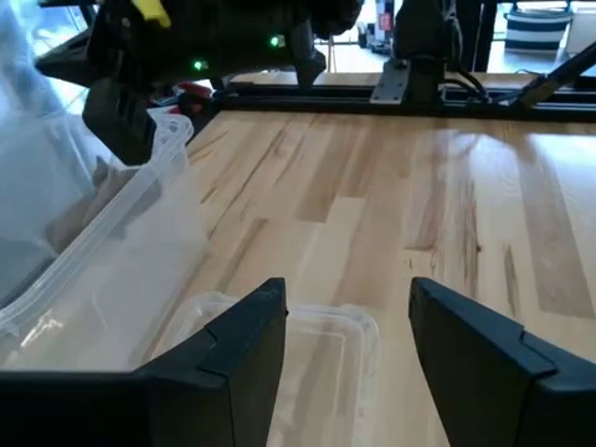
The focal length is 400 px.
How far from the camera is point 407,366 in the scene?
328 millimetres

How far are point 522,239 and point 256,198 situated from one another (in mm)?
316

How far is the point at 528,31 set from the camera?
8.349 feet

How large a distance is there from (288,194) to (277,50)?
0.262 metres

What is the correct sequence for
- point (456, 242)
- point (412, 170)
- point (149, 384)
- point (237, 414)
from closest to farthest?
point (149, 384)
point (237, 414)
point (456, 242)
point (412, 170)

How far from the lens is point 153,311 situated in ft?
1.254

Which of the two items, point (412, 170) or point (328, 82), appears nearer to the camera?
point (412, 170)

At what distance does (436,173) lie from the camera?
52.3 centimetres

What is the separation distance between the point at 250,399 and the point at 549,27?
3152 mm

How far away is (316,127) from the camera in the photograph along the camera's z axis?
655mm

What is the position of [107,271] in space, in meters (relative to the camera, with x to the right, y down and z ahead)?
(-0.144, 0.036, 0.303)

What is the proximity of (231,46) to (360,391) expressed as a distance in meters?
0.277

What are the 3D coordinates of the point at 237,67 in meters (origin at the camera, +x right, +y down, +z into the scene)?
(-0.043, -0.113, 0.291)

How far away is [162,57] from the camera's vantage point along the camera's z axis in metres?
0.279

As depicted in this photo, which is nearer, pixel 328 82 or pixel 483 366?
pixel 483 366

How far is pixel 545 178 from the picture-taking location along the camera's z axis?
0.488m

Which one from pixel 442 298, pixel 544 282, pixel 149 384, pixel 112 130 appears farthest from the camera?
pixel 544 282

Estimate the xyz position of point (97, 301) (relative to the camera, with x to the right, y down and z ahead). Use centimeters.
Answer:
(-14.9, 5.8, 29.7)

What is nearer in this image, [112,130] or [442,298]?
[442,298]

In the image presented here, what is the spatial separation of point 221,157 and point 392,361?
41.3 centimetres

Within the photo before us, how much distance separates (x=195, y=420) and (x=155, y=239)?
1.098 feet

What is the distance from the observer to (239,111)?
2.429ft

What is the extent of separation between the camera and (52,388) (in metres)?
0.035
